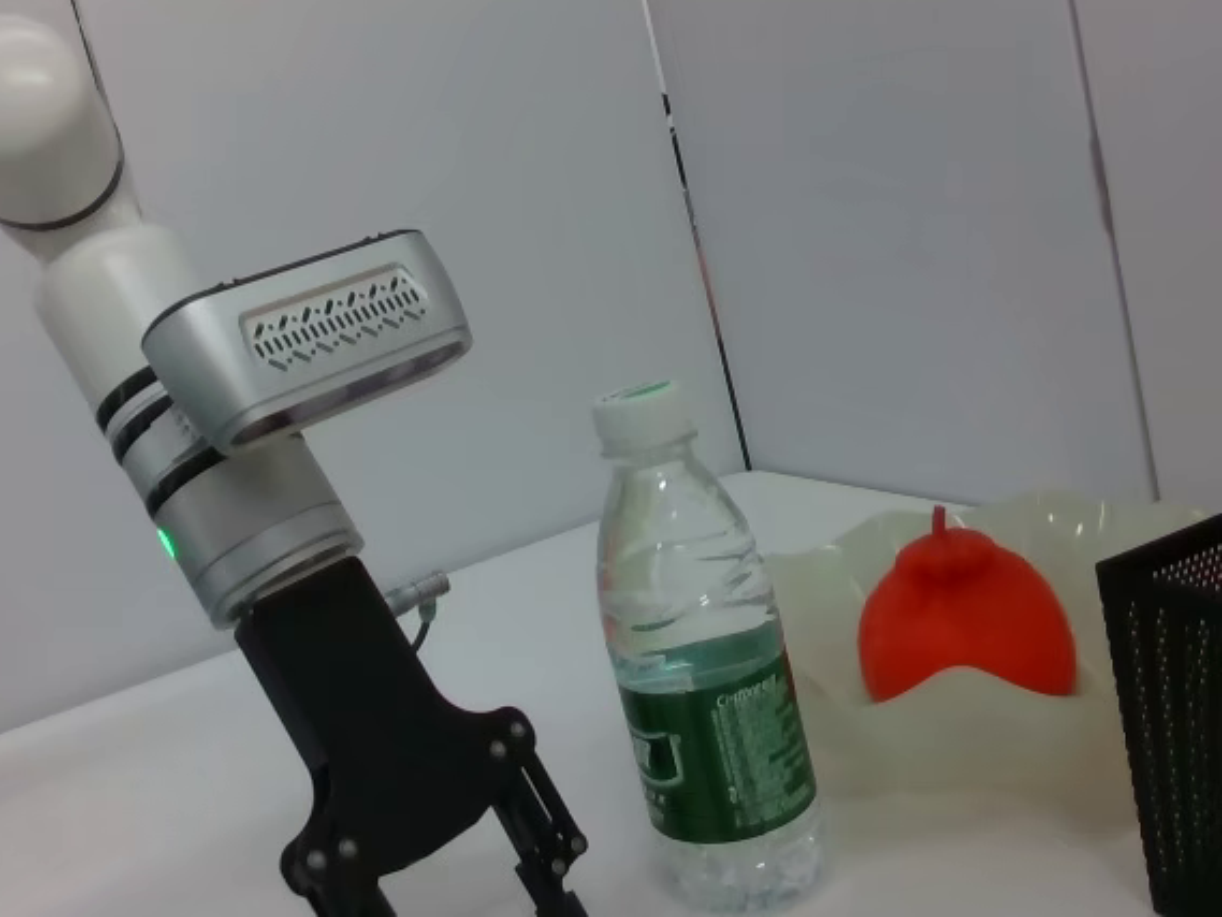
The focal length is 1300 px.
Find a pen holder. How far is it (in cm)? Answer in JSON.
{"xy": [1169, 722], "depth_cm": 36.1}
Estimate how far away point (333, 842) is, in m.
0.37
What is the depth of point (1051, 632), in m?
0.52
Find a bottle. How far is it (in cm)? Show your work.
Location: (709, 722)
Endpoints: (613, 668), (782, 630)
Size in the image = sqrt((782 - 613)^2 + (668 - 630)^2) = 173 px
Actual size: about 5.8 cm
Depth = focal length * actual size / size in the image = 1300 * 5.8 / 173 = 43.6 cm
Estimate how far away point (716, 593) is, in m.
0.42
